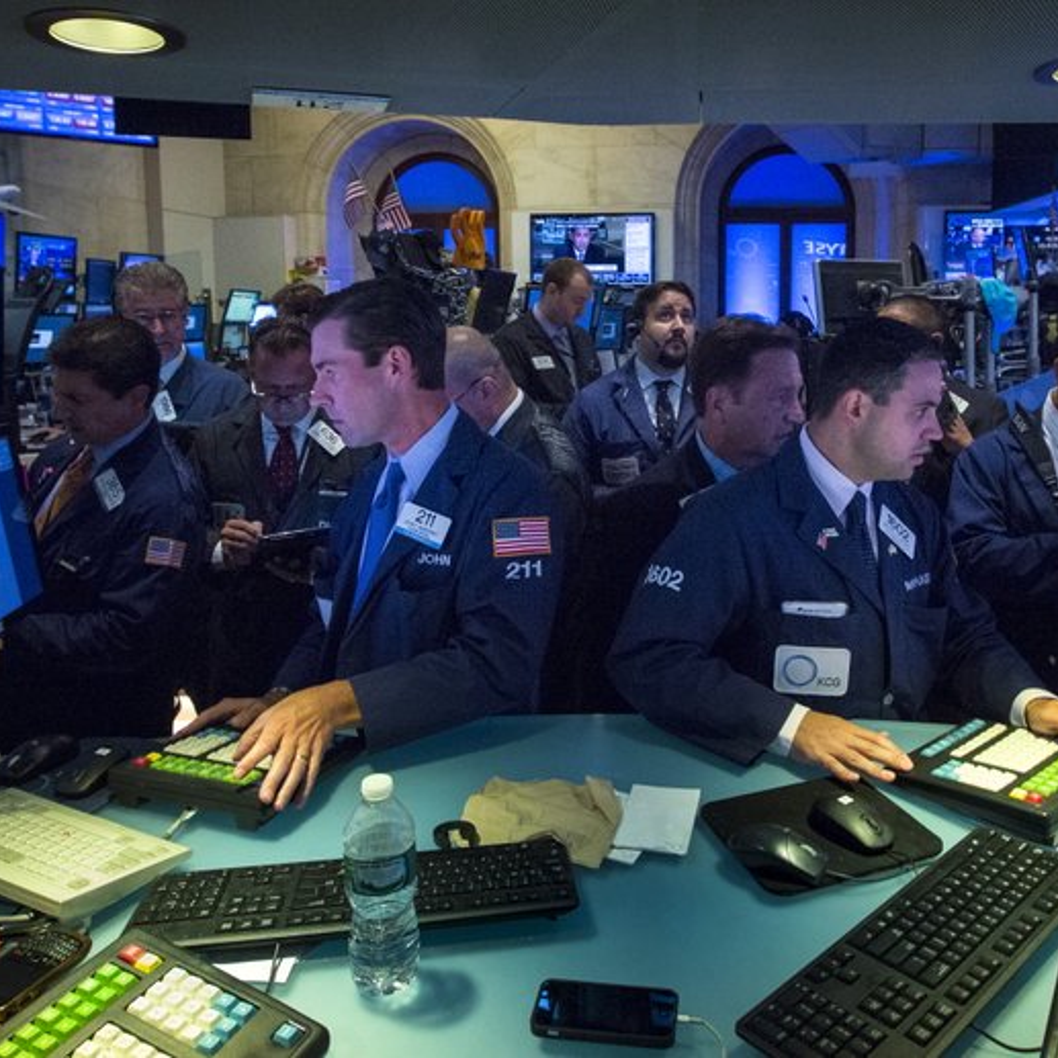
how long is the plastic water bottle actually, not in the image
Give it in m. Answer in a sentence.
The true length of the plastic water bottle, not its pixel size, is 0.20 m.
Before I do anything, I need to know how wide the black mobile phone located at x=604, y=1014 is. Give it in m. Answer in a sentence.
Side to side, the width of the black mobile phone located at x=604, y=1014 is about 0.05 m.
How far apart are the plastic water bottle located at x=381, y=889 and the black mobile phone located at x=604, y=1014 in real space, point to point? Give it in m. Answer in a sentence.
The distance separating the plastic water bottle located at x=381, y=889 and the black mobile phone located at x=604, y=1014 is roughly 0.25 m.
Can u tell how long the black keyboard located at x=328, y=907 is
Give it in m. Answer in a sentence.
Based on the photo, the length of the black keyboard located at x=328, y=907 is estimated at 0.43 m.
